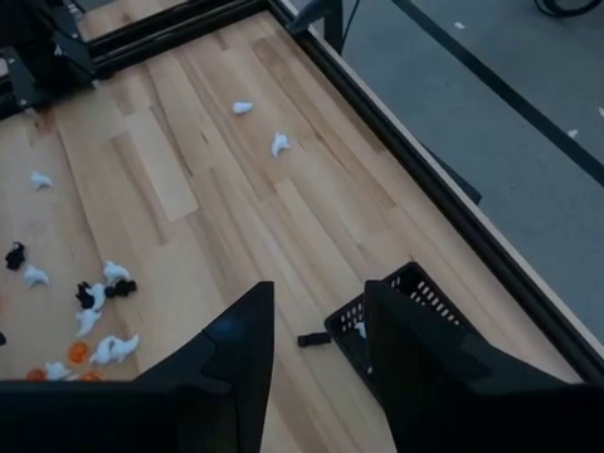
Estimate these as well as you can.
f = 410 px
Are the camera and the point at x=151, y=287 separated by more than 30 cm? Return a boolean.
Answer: true
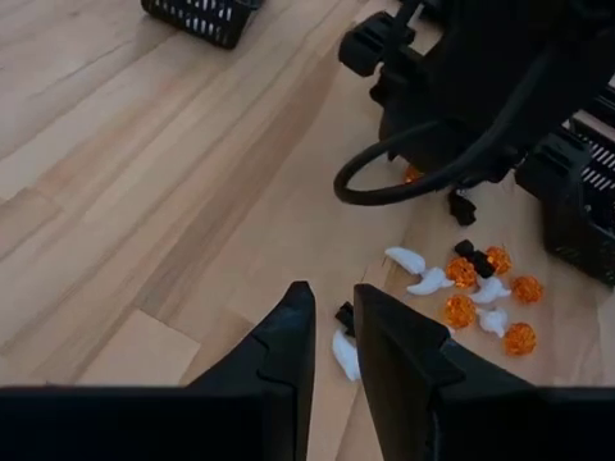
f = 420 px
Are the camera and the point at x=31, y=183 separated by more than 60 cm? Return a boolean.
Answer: false
